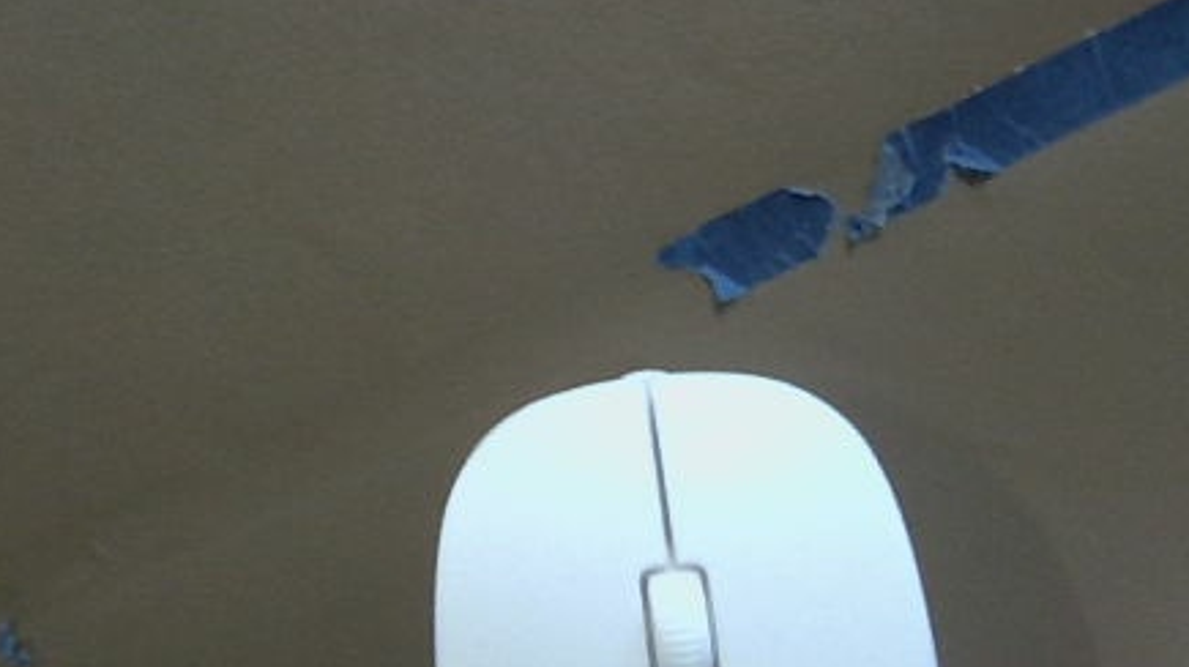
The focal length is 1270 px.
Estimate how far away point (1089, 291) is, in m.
0.158
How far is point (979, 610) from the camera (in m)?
0.162
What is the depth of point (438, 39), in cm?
15.8
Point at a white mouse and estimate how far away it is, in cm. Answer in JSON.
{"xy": [684, 643], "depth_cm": 14.0}
